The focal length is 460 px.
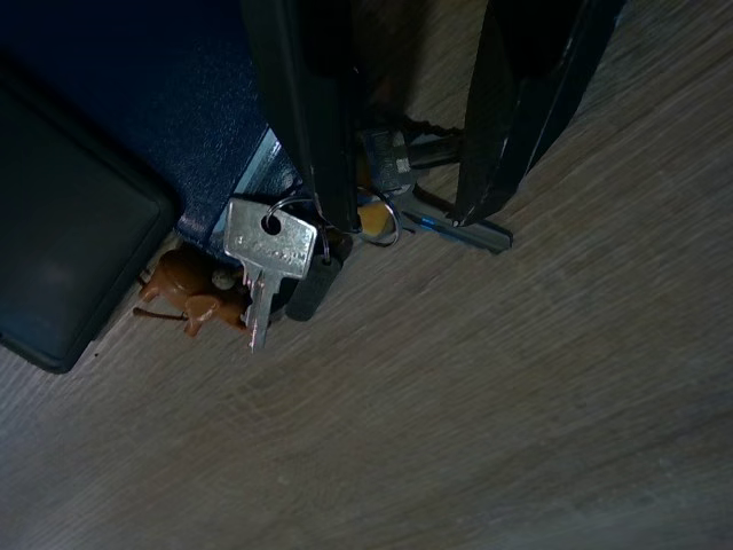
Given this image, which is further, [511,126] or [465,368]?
[465,368]

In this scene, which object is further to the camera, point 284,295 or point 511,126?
point 284,295

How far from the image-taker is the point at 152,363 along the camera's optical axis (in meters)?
0.174

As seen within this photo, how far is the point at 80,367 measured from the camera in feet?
0.595

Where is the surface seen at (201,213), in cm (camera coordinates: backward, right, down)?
(-13.2, -4.7, -1.9)

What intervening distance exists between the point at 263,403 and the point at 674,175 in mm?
151

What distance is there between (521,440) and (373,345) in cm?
6.9

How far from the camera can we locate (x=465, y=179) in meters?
0.101

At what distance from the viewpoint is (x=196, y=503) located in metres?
0.226

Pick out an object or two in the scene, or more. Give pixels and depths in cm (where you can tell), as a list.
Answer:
- black phone (62, 264)
- keys (269, 259): 13.3 cm

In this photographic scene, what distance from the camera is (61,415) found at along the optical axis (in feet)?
0.659

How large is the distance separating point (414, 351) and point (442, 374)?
0.045ft

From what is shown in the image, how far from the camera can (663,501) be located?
177 mm

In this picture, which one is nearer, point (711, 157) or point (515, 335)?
point (711, 157)

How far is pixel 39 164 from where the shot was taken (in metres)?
0.120

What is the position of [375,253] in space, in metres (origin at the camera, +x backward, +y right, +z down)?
(-0.137, 0.003, -0.008)

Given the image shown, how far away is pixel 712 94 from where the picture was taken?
10.3cm

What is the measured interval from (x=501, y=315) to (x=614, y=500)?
103mm
